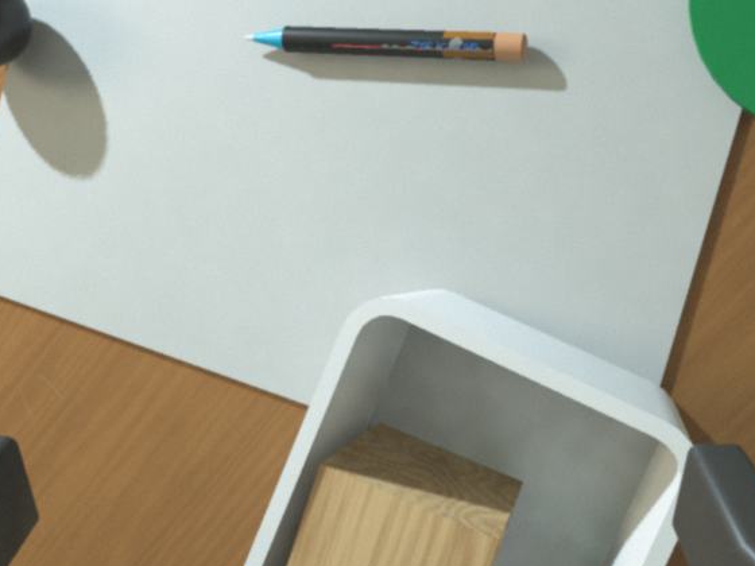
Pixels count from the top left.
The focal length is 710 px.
- offset from gripper axis to the pen at column 398, row 42: right 0.1 inches, up 1.7 inches
- the bin at column 504, row 426 sideways correction: right 1.5 inches
- distance camera to the pen at column 398, row 42: 10.2 inches
- TCP lateral offset to point column 256, row 45: left 2.2 inches
